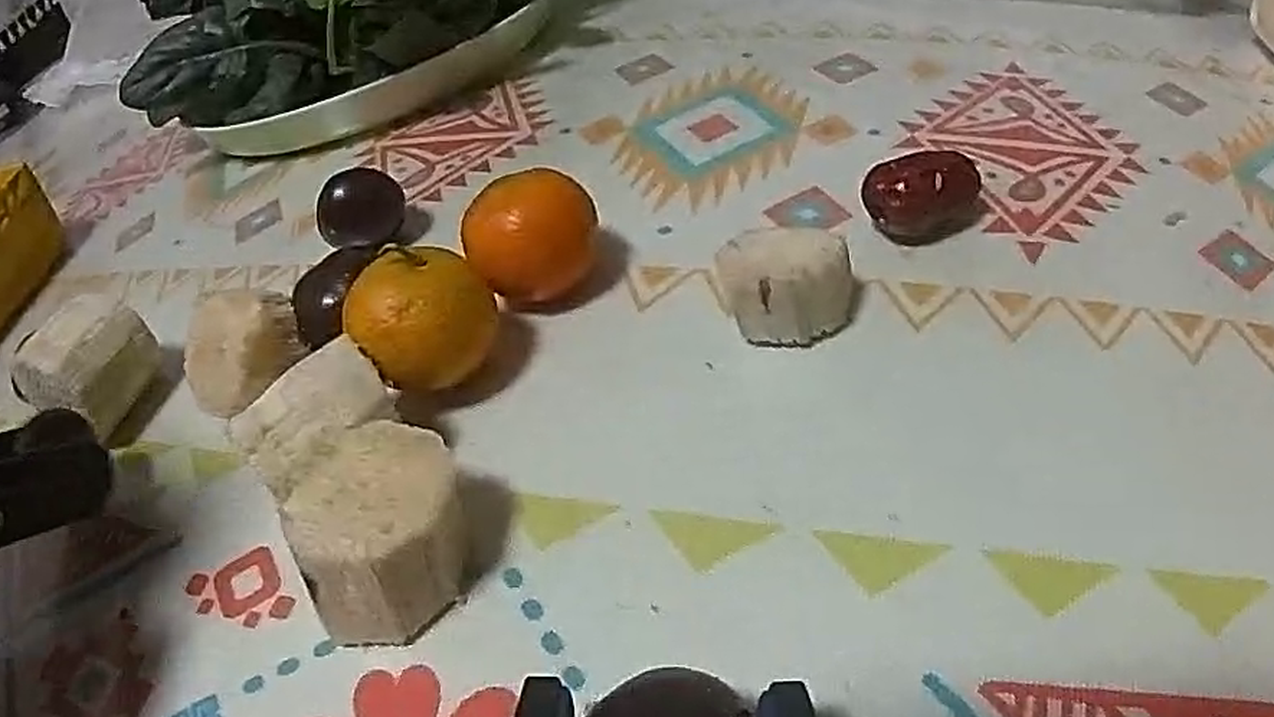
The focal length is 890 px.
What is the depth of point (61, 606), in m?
0.175
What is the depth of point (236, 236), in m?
0.266
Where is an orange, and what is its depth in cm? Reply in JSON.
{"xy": [423, 318], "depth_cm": 17.2}
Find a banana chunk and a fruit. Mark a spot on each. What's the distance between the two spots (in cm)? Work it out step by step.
Banana chunk: at (783, 285), depth ≈ 17.2 cm
Fruit: at (527, 233), depth ≈ 19.0 cm
Gap in the image plane ≈ 5.6 cm
Depth gap = 19.0 - 17.2 = 1.8 cm
Straight-line distance = √(gap in the image plane² + depth gap²) = √(5.6² + 1.8²) = 5.9 cm
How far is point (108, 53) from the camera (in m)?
0.453
